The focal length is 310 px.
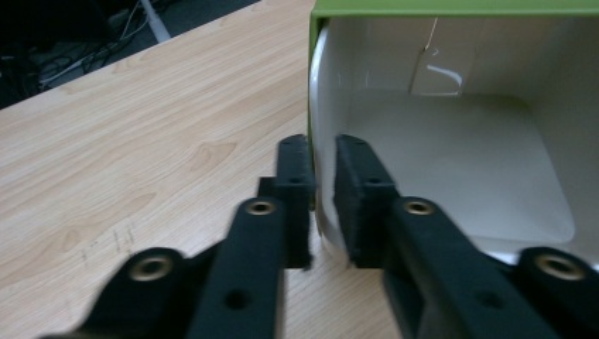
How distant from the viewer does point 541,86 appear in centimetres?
21.4

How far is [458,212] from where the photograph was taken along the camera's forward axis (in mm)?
182

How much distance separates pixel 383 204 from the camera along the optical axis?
0.268 feet

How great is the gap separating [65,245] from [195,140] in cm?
10.9

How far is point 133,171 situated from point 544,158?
28.5 centimetres

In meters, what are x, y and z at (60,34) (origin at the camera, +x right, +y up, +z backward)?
(-1.048, 0.592, -1.336)

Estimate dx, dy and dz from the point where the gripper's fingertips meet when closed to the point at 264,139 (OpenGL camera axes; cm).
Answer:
(-3.6, 2.9, -12.2)

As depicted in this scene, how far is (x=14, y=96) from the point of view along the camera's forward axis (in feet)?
3.993

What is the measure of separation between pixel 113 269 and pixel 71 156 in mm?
116

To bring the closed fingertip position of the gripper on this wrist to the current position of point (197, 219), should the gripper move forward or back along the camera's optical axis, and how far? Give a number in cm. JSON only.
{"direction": "forward", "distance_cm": 8.6}

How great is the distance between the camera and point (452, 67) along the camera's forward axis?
0.746ft

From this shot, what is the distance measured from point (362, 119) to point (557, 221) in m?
0.134

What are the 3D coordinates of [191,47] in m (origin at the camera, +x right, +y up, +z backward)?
(-0.112, 0.128, -0.320)

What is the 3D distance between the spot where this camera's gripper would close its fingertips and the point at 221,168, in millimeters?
128

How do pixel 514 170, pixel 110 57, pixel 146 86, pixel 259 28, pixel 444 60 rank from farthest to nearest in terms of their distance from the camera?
pixel 110 57 → pixel 259 28 → pixel 146 86 → pixel 444 60 → pixel 514 170

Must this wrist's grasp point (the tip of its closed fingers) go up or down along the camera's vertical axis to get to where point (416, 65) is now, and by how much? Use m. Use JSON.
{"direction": "up", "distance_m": 0.085}

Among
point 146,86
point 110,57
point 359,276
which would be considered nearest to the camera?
point 359,276

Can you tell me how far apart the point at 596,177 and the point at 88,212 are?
1.023ft

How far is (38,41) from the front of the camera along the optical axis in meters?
1.397

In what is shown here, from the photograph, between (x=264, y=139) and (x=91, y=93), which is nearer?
(x=264, y=139)

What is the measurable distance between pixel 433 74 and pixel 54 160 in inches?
12.01

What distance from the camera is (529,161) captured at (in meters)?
0.197

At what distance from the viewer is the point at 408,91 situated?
24.7cm

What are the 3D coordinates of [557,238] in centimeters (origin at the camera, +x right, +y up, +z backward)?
(14.2, -3.8, -16.6)

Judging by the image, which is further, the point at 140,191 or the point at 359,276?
the point at 140,191

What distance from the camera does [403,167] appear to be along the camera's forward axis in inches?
8.11

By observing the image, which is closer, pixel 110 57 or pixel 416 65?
pixel 416 65
